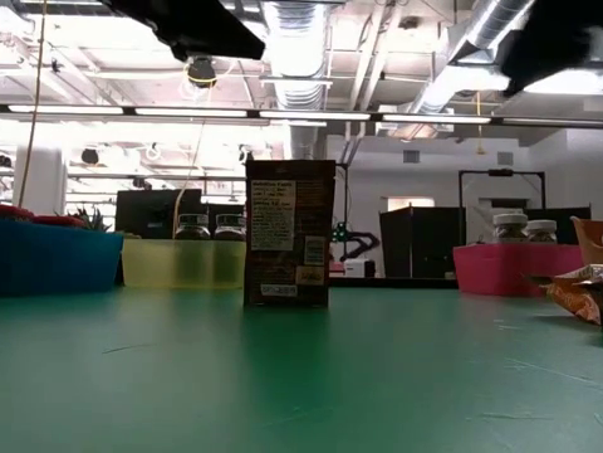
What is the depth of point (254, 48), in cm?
40.6
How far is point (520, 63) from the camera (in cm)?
32.6
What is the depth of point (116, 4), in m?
0.376
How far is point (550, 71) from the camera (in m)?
0.372
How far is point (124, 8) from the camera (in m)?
0.377
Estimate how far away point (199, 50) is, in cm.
42.1
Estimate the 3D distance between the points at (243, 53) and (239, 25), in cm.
3.3
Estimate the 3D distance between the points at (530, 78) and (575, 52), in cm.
4.2
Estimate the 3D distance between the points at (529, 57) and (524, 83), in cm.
6.1
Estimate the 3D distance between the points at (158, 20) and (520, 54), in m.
0.316
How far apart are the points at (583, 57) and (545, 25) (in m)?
0.107
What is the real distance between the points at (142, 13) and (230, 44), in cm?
8.2
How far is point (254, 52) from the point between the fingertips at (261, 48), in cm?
1.0
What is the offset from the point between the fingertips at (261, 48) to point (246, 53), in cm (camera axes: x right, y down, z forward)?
-1.6, 0.3, 0.6
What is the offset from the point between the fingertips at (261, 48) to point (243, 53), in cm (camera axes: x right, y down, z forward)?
-2.0, 0.3, 0.6
